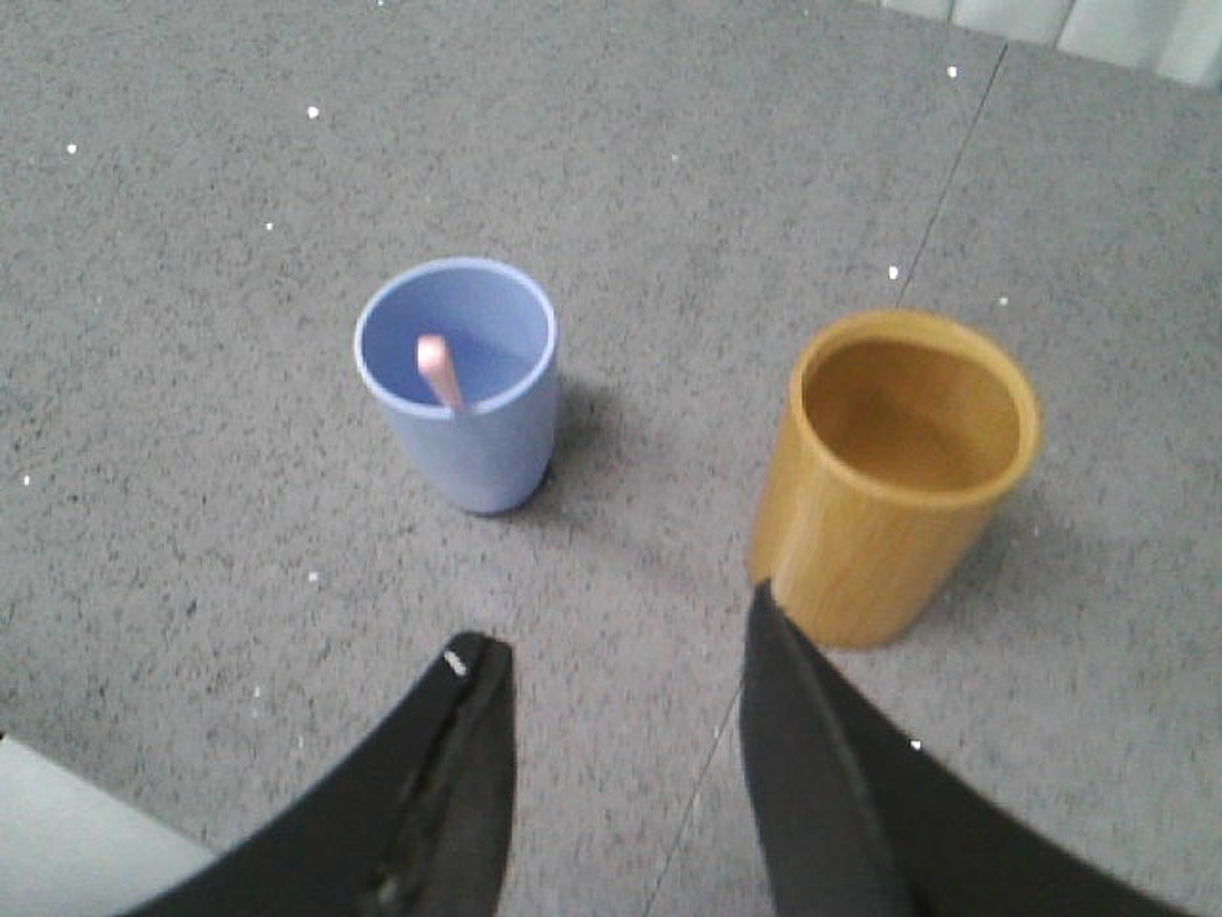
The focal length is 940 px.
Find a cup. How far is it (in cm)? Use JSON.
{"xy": [909, 425], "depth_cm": 37.1}
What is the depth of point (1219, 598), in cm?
41.7
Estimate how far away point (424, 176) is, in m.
0.569
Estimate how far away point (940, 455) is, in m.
0.368
